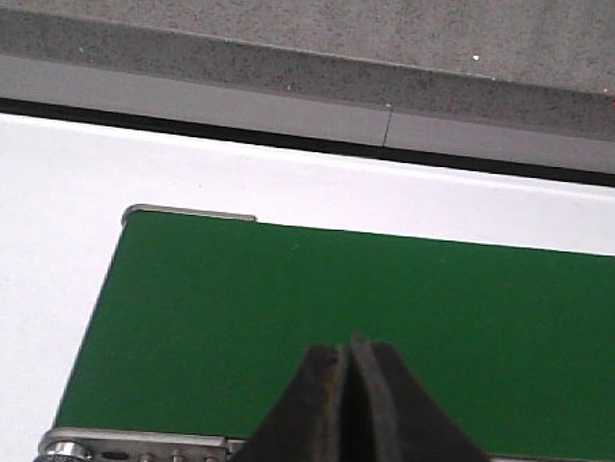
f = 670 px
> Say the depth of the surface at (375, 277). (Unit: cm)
39.9 centimeters
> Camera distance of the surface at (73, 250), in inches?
19.1 inches
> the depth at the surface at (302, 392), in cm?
9.4 centimeters
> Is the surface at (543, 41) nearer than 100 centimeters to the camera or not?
yes
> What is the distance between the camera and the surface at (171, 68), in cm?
56.3 centimeters
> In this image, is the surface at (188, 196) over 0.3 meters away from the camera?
yes
